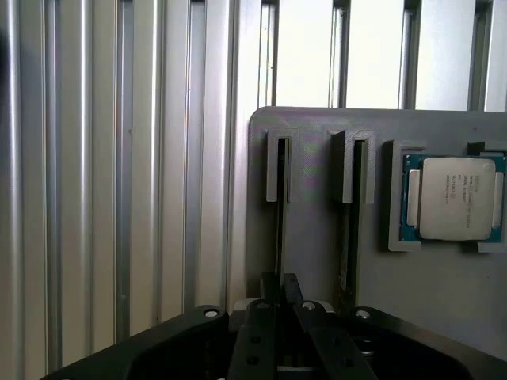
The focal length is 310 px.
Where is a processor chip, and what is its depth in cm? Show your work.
Position in the image: (456, 184)
Opposite edges: (454, 240), (459, 157)
Size in the image = sqrt((459 - 454)^2 + (240 - 157)^2) = 83 px
Physical size: about 4.2 cm
Distance from the camera = focal length * physical size / size in the image = 310 * 4.2 / 83 = 15.7 cm
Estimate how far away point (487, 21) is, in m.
0.18
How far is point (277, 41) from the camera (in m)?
0.17
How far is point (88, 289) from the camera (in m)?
0.18
